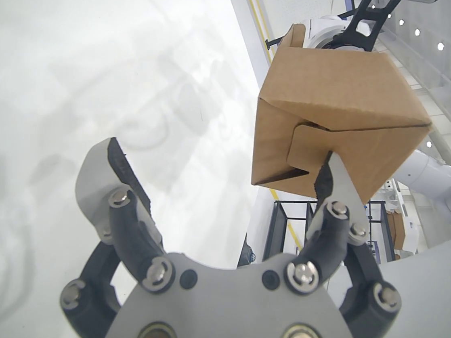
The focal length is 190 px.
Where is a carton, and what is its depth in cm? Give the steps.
Pixel: (350, 103)
Opposite edges: (258, 97), (411, 152)
Size in pixels = √((411 − 258)² + (152 − 97)²) = 163 px
Actual size ≈ 8.6 cm
Distance = focal length × actual size ÷ size in pixels = 190 × 8.6 ÷ 163 = 10.0 cm
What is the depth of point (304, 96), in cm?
10.1
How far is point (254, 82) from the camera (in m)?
0.621
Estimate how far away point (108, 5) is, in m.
0.216
